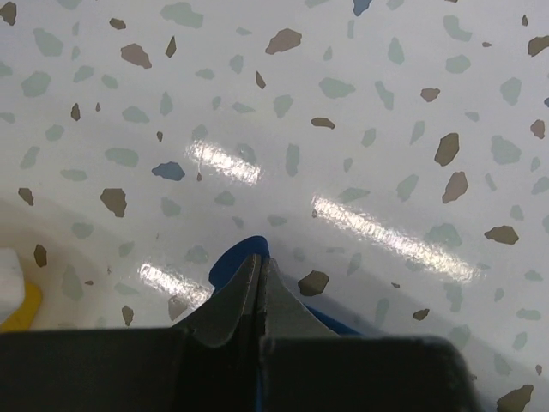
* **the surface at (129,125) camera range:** 20.2 cm
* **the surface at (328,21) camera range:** 19.7 cm
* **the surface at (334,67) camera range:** 19.7 cm
